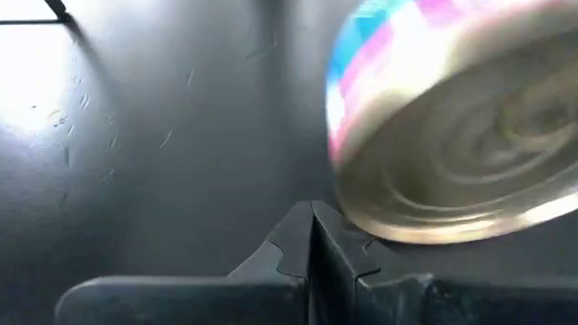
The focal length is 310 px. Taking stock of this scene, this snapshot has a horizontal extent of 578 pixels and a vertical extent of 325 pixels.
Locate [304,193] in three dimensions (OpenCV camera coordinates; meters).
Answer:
(0.006, 0.012, 0.127)

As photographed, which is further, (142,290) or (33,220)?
(33,220)

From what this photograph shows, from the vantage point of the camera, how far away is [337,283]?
0.238ft

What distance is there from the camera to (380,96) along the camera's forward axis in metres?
0.07

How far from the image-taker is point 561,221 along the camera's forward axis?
0.382 ft

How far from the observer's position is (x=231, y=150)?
138mm

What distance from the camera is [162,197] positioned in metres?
0.13

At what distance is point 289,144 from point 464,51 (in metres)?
0.08

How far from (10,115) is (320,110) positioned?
15.6 centimetres

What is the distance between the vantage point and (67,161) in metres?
0.14

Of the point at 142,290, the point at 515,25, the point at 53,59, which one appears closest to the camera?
the point at 142,290

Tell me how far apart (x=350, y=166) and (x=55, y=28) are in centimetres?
20.6

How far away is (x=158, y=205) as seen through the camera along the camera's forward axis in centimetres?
12.6

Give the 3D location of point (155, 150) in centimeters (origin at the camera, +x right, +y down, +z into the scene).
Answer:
(-6.0, -0.6, 13.9)

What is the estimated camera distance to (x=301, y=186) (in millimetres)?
128

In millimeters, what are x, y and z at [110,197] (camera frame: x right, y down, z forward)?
(-75, 15, 129)

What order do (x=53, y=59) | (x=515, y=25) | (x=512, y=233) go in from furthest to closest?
(x=53, y=59)
(x=512, y=233)
(x=515, y=25)

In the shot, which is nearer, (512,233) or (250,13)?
(512,233)

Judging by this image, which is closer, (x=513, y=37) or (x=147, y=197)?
(x=513, y=37)

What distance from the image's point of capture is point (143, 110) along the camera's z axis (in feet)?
0.50

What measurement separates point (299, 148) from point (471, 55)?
8.0 cm

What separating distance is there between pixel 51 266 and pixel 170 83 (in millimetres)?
96
